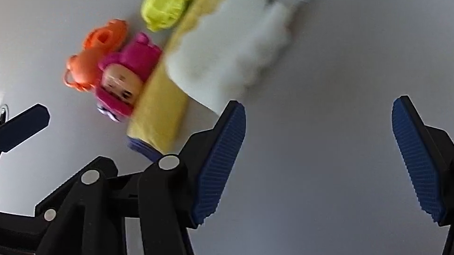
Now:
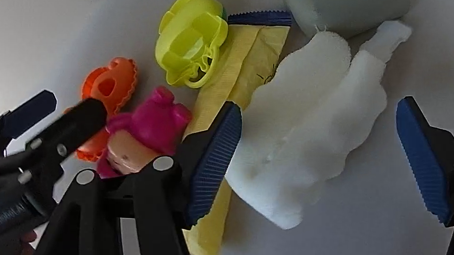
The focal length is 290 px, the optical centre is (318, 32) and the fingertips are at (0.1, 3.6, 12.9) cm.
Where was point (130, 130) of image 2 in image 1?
[120, 62]
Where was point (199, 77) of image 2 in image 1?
[170, 21]
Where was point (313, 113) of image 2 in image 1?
[240, 39]
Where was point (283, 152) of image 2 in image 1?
[219, 64]
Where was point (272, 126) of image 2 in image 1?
[211, 45]
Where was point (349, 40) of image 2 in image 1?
out of view
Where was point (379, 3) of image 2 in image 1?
out of view
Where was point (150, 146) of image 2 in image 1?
[134, 70]
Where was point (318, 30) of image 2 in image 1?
out of view
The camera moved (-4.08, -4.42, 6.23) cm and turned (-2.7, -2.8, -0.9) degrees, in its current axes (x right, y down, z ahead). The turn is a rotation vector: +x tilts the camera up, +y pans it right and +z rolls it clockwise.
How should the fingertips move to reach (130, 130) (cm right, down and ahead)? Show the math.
In image 1: (120, 62)
Lens distortion: too large to triangulate
Depth by eye ≈ 11.9 cm
Right of the camera ≈ -9.7 cm
Down from the camera ≈ 5.0 cm
Offset = (right, down, depth) − fingertips = (-9.7, 5.0, 11.9) − (0.1, 3.6, 12.9) = (-9.8, 1.4, -1.0) cm
Between the fingers? no
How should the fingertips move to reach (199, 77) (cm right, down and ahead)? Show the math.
In image 1: (170, 21)
Lens distortion: significant, but it mostly cancels in the depth
Without the rotation = (170, 21) rotated by (2.7, 2.8, 0.9) degrees = (187, 6)
Parallax in y = 6 − 77 = -71 px
Pixels from centre = 6 − 32 = -26 px
Depth = (focal length × move down − pixels from centre × move ahead) ÷ parallax = (290 × (-4.42) − (-26) × 6.23) ÷ (-71) = (-1281.8 − (-161.98)) ÷ (-71) = -1119.82 ÷ (-71) = 15.8 cm
Right of the camera ≈ -7.0 cm
Down from the camera ≈ 2.6 cm
Offset = (right, down, depth) − fingertips = (-7.0, 2.6, 15.8) − (0.1, 3.6, 12.9) = (-7.1, -1.0, 2.9) cm
Between the fingers? no
